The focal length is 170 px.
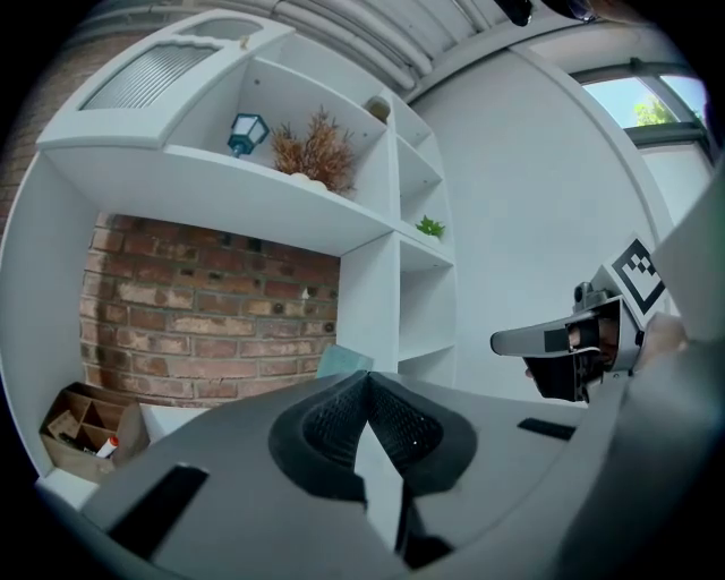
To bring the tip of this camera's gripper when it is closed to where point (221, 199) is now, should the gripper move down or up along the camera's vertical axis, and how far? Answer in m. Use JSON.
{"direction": "up", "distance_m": 0.197}

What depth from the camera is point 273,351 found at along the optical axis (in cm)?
44.2

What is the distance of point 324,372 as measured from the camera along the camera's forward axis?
1.265ft

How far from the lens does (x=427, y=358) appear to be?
51.0 cm

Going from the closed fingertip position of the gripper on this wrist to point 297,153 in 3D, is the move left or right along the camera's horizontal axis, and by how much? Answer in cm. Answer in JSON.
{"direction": "left", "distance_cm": 15.0}

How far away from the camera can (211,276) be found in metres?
0.355

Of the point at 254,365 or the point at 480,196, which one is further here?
the point at 480,196

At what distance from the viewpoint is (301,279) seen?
515mm

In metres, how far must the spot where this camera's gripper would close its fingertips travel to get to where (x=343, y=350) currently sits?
0.280

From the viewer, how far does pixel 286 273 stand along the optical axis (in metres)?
0.486

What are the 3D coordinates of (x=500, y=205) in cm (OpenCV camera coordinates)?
(47.5, -28.5, 47.3)

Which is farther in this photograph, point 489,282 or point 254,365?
point 489,282

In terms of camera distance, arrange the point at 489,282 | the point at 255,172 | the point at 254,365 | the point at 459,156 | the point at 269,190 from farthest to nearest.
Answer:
the point at 459,156
the point at 489,282
the point at 254,365
the point at 269,190
the point at 255,172

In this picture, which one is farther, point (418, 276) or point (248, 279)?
point (418, 276)

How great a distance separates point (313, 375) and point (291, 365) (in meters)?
0.082

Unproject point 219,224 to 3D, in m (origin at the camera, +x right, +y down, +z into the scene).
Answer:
(-0.314, -0.135, 0.295)

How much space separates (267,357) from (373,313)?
1.097 ft

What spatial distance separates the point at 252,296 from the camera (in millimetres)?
420

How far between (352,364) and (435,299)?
0.343 meters

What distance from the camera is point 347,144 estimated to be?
16.61 inches

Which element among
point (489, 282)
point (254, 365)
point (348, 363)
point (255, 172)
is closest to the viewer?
point (255, 172)

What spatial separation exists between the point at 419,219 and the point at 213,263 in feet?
2.226

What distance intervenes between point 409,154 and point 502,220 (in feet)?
1.239

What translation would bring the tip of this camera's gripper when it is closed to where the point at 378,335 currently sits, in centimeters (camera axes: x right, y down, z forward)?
(2.2, 4.5, 22.5)

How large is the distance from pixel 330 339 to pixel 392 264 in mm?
361

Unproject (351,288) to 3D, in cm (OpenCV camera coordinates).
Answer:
(-3.2, 0.3, 43.3)

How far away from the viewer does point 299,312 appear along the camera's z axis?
50.3 cm
